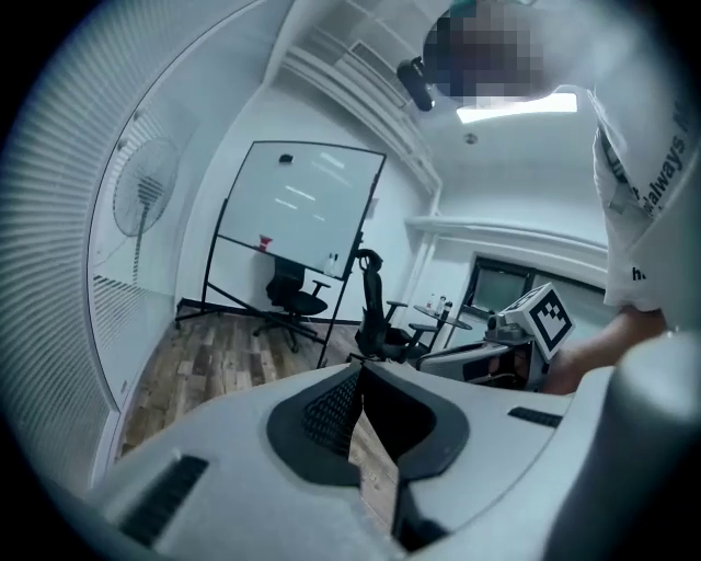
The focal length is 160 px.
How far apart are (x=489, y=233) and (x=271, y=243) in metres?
2.48

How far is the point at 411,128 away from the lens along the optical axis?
1.68 m

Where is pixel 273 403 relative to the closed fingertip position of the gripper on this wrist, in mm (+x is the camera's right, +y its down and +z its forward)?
(-46, 4, -49)

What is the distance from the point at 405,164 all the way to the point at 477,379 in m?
3.14

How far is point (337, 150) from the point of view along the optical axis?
96.5cm

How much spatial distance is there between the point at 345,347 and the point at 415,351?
34.65 inches

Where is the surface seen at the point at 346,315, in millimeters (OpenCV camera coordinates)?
(-152, 553, 2502)

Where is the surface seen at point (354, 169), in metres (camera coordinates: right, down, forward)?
(-0.015, -0.712, 0.958)

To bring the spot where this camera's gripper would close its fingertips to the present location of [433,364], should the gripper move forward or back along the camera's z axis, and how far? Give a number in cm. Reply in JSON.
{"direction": "forward", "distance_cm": 5.2}

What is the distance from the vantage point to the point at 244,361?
102.0cm

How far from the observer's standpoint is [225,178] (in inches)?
46.45

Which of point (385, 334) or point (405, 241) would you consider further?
point (405, 241)

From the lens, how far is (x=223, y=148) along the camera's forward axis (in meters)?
1.06

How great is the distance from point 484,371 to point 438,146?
3.07 m

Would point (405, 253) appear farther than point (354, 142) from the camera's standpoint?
Yes

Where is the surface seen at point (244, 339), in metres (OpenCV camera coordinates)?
(-0.994, 0.536, 1.265)

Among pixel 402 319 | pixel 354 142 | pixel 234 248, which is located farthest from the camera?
pixel 402 319

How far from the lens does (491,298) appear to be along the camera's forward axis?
6.977ft

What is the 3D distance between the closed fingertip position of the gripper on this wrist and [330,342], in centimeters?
186.5

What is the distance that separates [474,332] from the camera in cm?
220.1

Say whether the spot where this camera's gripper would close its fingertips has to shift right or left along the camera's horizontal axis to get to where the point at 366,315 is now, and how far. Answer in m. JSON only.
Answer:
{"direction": "right", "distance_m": 0.069}

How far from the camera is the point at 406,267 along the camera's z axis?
3018 millimetres

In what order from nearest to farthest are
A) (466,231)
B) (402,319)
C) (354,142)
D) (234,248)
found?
1. (234,248)
2. (354,142)
3. (466,231)
4. (402,319)

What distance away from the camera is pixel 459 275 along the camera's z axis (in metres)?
2.34

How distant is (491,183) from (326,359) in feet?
10.86

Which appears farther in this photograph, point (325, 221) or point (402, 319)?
point (402, 319)

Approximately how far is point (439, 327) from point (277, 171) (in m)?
2.24
